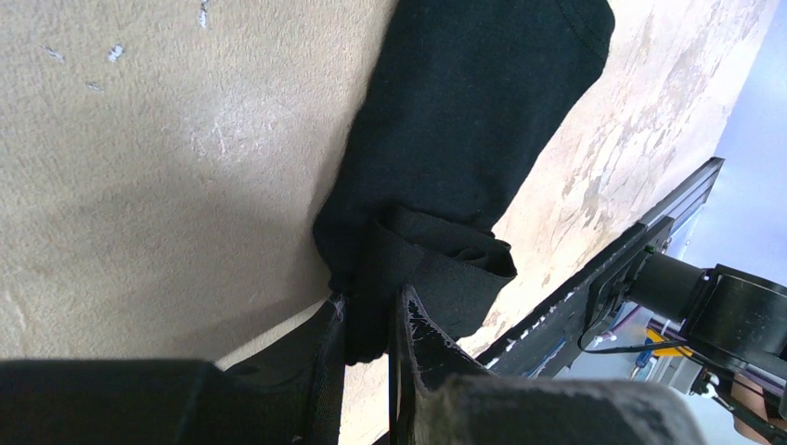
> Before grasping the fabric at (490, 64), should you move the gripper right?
yes
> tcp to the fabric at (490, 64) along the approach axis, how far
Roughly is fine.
6 cm
